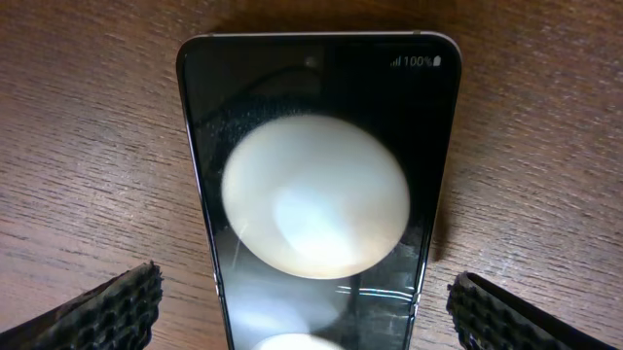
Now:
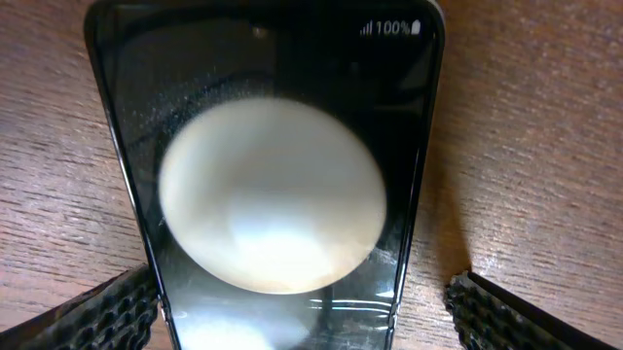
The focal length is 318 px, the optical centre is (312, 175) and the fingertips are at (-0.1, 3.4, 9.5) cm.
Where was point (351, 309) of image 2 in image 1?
[377, 295]
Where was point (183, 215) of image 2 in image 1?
[239, 207]
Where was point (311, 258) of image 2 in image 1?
[345, 249]
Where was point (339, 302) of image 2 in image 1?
[365, 290]
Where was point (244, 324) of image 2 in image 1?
[283, 303]
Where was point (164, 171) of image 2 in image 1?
[227, 172]
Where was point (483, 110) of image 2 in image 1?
[499, 128]
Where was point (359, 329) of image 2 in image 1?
[383, 314]
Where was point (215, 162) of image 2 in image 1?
[269, 166]
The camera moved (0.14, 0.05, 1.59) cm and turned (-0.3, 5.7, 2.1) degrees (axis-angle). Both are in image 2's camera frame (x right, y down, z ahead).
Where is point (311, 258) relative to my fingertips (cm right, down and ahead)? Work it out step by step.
In image 1: (345, 249)
Lens distortion: small
Corrected for the turn = (345, 249) rotated by (0.3, -5.7, -2.1) degrees = (316, 246)
Shift in y = 246 - 258 = -12 px
Pixels from centre = 246 - 175 = 71 px
Depth = (focal length · move down - pixels from centre · move ahead) / shift = (318 · 0.05 - 71 · 1.59) / (-12) = (15.9 - 112.89) / (-12) = -96.99 / (-12) = 8.1 cm
Right of the camera = (x - centre x) · depth / focal length = (311 - 312) · 8.1 / 318 = 0.0 cm
Down from the camera = (y - centre y) · depth / focal length = (258 - 175) · 8.1 / 318 = 2.1 cm
From the fingertips = (right, down, depth) - fingertips = (0.0, 2.1, 8.1) - (-0.1, 3.4, 9.5) = (0.1, -1.3, -1.4) cm
Would the fingertips close on that exact spot? maybe
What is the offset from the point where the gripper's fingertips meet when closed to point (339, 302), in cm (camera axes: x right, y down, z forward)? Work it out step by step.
In image 1: (365, 290)
Lens distortion: small
Corrected for the turn = (365, 290) rotated by (0.3, -5.7, -2.1) degrees = (337, 285)
Shift in y = 285 - 302 = -17 px
Pixels from centre = 285 - 175 = 110 px
Depth = (focal length · move down - pixels from centre · move ahead) / shift = (318 · 0.05 - 110 · 1.59) / (-17) = (15.9 - 174.9) / (-17) = -159 / (-17) = 9.4 cm
Right of the camera = (x - centre x) · depth / focal length = (339 - 312) · 9.4 / 318 = 0.8 cm
Down from the camera = (y - centre y) · depth / focal length = (302 - 175) · 9.4 / 318 = 3.8 cm
From the fingertips = (right, down, depth) - fingertips = (0.8, 3.8, 9.4) - (-0.1, 3.4, 9.5) = (0.9, 0.4, -0.1) cm
Would the fingertips close on that exact spot? yes
